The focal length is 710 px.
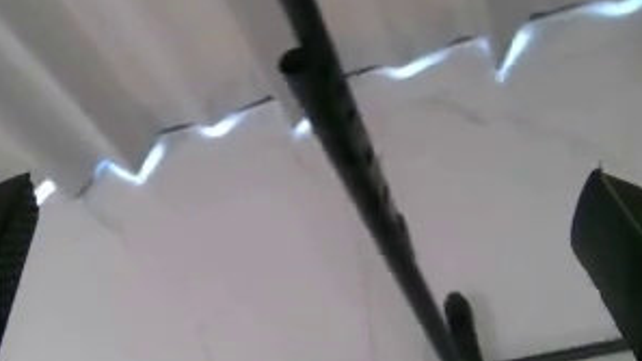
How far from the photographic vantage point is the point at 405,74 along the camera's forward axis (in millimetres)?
1475

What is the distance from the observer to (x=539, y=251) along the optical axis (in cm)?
116.1

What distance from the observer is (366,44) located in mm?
1451

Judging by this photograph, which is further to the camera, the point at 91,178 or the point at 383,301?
the point at 91,178

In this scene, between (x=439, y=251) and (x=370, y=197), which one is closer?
(x=370, y=197)

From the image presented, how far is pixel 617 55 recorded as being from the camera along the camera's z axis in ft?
4.398

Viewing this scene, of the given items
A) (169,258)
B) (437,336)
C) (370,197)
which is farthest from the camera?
(169,258)

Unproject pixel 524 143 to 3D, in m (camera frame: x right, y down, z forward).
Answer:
(0.357, -0.063, 1.292)

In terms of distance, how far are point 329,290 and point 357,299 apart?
0.055m

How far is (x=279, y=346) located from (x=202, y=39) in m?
0.612

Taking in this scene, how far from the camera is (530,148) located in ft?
4.202

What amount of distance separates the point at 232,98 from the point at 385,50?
1.101 ft

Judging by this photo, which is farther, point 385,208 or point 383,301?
point 383,301

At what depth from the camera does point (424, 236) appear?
1238 mm

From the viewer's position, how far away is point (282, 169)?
1.435 m

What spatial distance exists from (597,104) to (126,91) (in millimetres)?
914

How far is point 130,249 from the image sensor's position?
4.720 feet

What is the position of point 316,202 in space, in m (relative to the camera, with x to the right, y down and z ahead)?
(-0.009, 0.043, 1.358)

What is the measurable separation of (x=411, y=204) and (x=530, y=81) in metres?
0.331

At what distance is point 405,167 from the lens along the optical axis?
52.85 inches

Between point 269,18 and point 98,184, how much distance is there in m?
0.571

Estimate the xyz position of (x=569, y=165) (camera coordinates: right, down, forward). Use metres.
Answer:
(0.415, -0.023, 1.233)

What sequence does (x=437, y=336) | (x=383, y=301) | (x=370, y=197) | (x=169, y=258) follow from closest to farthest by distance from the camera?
(x=370, y=197) → (x=437, y=336) → (x=383, y=301) → (x=169, y=258)
